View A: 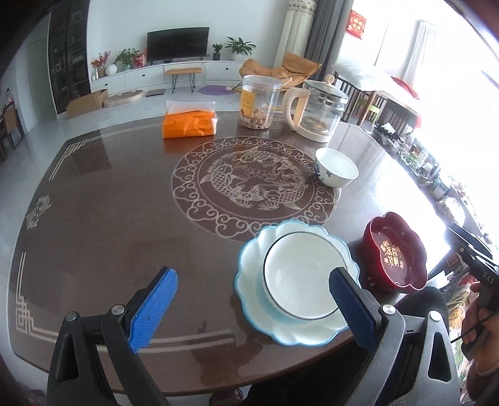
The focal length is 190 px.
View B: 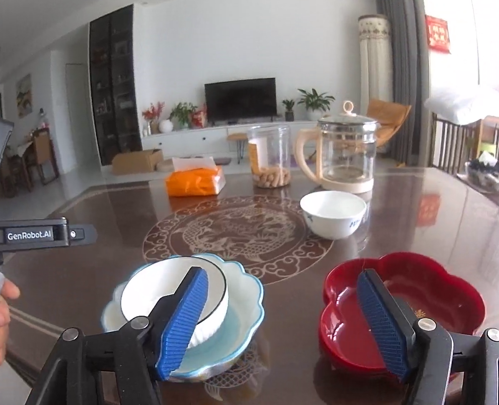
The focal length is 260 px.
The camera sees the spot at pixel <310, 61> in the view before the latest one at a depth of 166.8 centimeters.
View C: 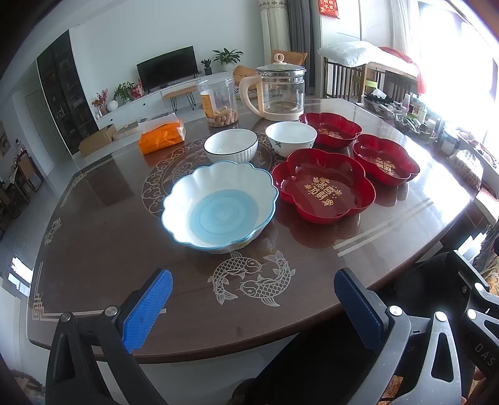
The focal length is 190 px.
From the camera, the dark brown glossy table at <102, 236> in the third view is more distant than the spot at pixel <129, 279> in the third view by 6.2 centimeters.
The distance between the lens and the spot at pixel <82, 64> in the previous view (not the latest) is 343.5 centimeters.
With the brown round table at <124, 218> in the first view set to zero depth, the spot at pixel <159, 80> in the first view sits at 163.1 centimeters.
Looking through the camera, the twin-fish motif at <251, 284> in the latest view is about 24.1 centimeters away.
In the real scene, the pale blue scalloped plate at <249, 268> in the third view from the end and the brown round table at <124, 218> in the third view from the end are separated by 24.1 centimeters, point to point.
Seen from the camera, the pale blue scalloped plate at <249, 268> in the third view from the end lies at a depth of 22.7 centimeters.
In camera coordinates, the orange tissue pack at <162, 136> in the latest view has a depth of 49.6 centimeters.
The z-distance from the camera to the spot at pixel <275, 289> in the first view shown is 20.9 centimeters.
